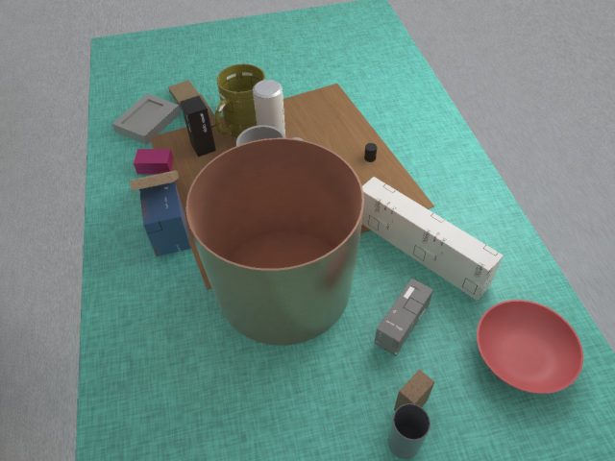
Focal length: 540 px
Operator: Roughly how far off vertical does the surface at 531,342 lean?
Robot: 90°
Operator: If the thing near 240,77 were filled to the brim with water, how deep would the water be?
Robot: 4.3 inches
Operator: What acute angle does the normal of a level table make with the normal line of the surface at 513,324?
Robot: 29°
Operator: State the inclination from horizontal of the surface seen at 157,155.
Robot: 0°
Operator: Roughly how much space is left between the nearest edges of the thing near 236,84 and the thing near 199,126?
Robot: 0.4 inches
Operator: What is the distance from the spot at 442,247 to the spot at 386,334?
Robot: 6.4 inches
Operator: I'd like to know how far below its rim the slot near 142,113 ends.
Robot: 0.2 inches
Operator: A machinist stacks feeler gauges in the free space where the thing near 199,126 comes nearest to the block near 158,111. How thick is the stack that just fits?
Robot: 3.1 inches
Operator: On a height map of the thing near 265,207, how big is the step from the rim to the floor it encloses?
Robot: 7.9 inches
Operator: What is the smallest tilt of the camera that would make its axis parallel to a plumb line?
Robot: 39°
